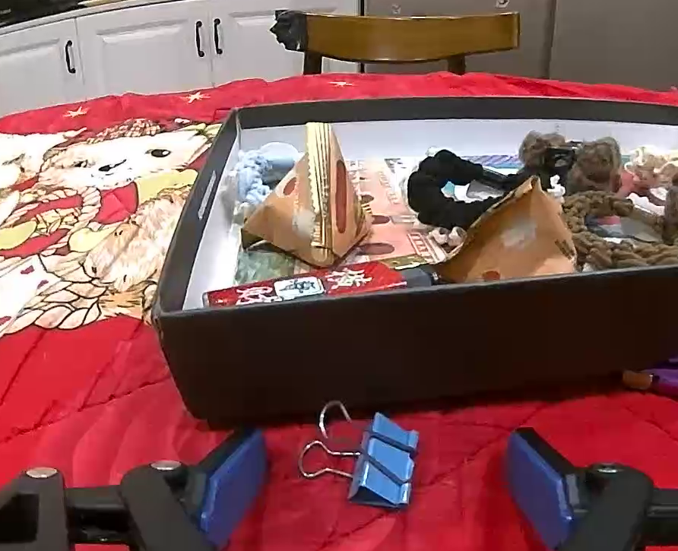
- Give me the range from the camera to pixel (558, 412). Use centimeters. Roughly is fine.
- 17 centimeters
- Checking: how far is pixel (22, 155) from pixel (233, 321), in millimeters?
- 370 millimeters
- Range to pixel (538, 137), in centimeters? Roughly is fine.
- 27 centimeters
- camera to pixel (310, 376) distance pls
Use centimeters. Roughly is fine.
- 16 centimeters
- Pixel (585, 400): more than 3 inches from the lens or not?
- Yep
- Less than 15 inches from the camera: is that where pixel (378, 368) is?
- Yep
